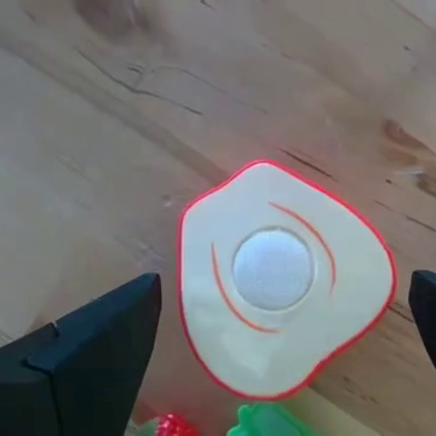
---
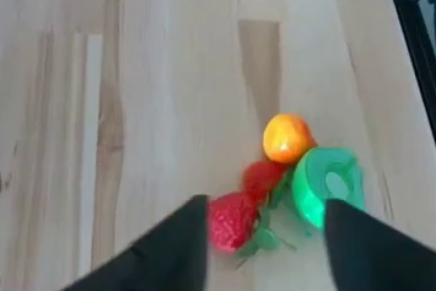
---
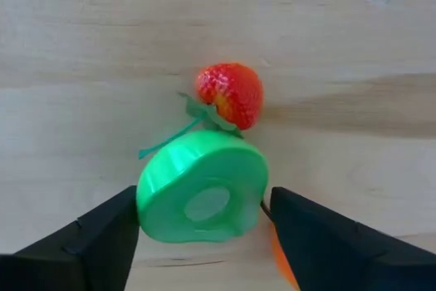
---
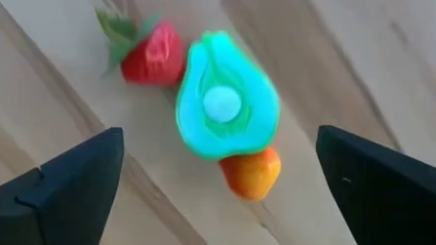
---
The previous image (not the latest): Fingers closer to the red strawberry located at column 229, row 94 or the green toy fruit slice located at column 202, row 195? That's the green toy fruit slice.
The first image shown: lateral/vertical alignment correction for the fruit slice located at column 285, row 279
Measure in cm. Go 0.3 cm to the left and 0.7 cm up.
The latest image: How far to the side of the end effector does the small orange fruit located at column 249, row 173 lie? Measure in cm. My estimate is 1.5 cm to the right.
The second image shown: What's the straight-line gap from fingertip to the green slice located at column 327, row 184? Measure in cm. Estimated at 13.1 cm.
